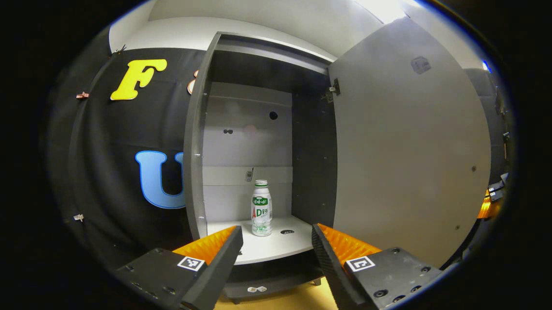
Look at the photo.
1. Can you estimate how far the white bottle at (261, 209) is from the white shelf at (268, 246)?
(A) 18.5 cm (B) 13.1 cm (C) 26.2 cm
(B) 13.1 cm
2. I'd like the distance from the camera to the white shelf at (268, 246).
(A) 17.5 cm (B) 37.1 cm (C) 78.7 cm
(B) 37.1 cm
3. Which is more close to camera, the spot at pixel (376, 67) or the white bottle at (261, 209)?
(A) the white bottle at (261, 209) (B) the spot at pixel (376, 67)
(B) the spot at pixel (376, 67)
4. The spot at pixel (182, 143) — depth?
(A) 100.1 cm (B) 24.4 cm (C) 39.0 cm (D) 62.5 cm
(D) 62.5 cm
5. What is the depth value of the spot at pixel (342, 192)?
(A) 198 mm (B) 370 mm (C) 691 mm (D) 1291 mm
(B) 370 mm
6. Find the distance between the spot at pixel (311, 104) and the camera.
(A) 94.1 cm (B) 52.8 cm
(B) 52.8 cm
